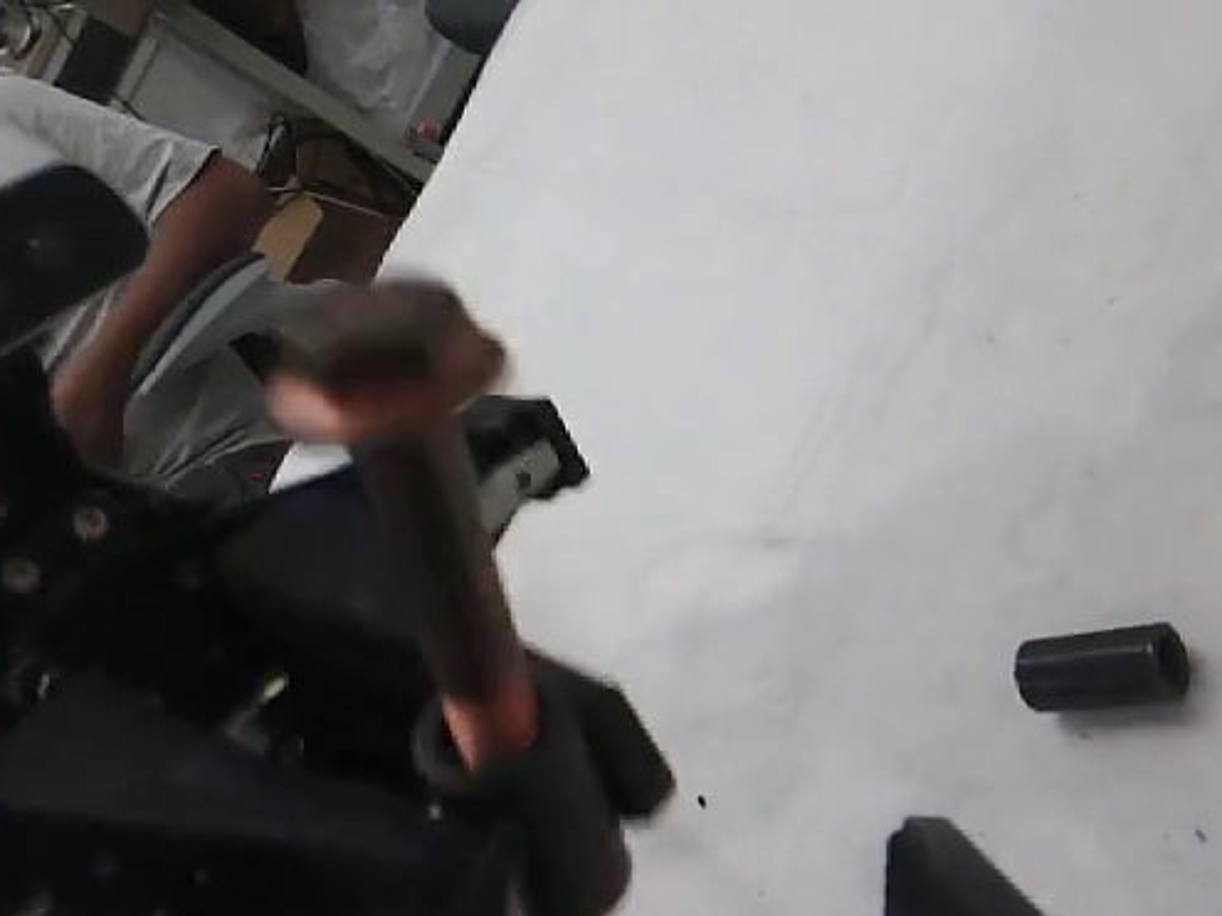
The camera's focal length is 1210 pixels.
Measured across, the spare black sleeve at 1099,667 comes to 0.018 metres.
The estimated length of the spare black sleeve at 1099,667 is 0.038 metres.
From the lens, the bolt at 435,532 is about 0.120 metres away.
